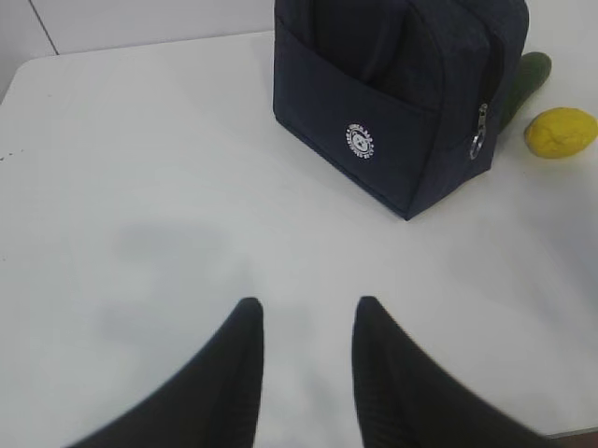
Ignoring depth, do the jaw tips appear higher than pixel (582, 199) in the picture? no
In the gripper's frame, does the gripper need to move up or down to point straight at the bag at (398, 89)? up
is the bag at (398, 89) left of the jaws no
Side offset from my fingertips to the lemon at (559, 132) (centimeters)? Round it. right: 25 centimeters
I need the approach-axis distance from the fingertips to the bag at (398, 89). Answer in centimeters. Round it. 27 centimeters
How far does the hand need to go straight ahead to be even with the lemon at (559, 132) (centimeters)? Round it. 36 centimeters
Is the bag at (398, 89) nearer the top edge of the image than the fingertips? yes
